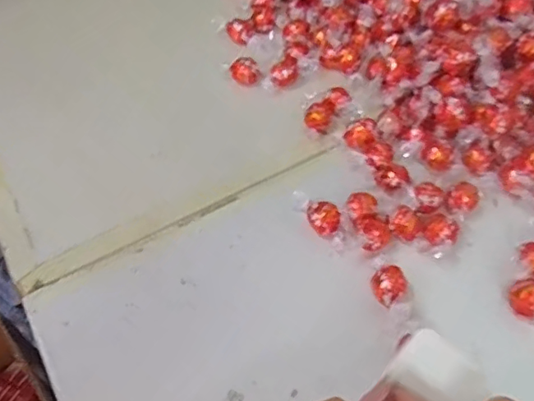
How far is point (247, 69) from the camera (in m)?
0.60
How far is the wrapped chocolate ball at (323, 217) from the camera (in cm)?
49.0
